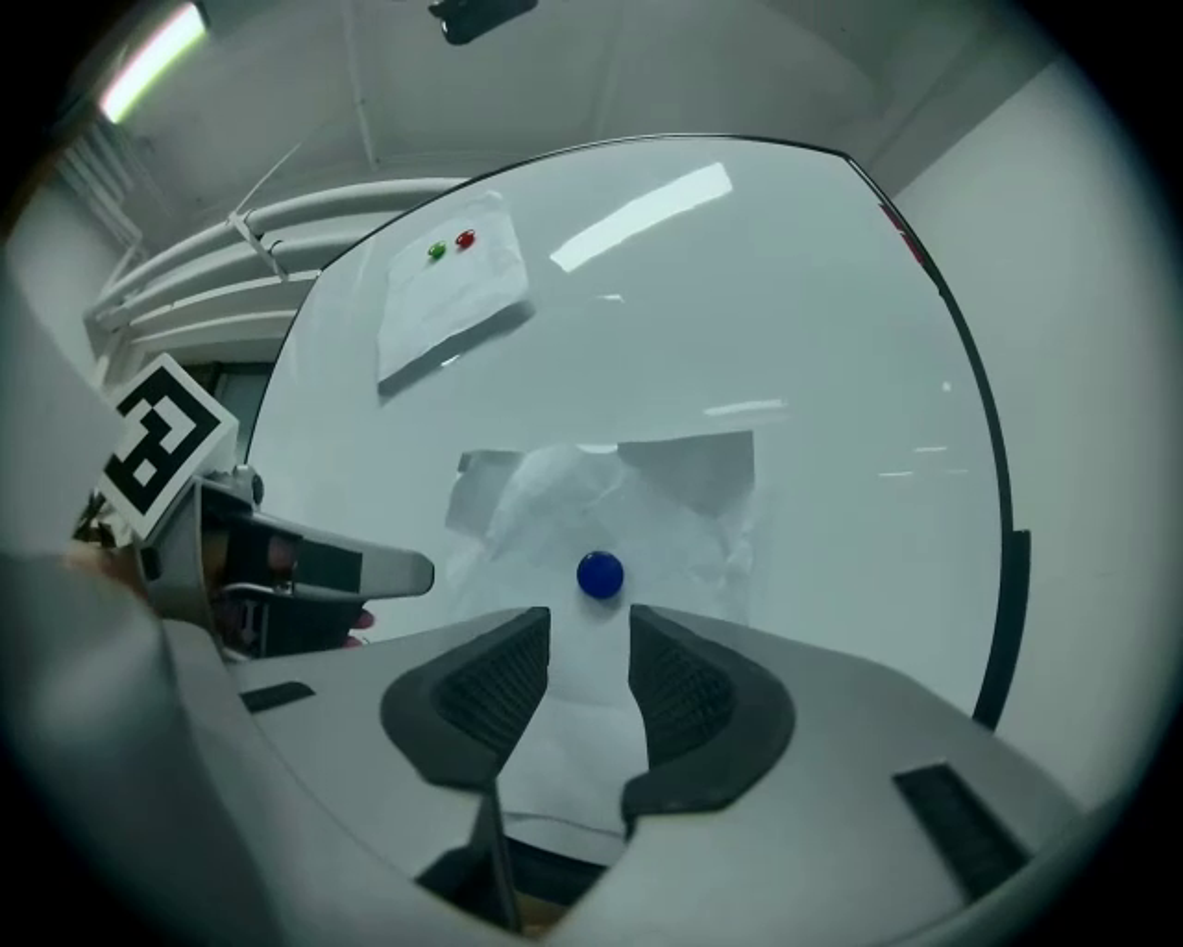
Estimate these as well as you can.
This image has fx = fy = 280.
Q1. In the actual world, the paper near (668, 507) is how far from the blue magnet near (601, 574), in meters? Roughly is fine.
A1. Approx. 0.06 m

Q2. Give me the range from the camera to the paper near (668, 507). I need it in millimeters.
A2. Approx. 173 mm

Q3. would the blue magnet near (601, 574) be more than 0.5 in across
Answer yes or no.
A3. Yes

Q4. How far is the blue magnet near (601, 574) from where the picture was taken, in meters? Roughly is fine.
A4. Approx. 0.17 m

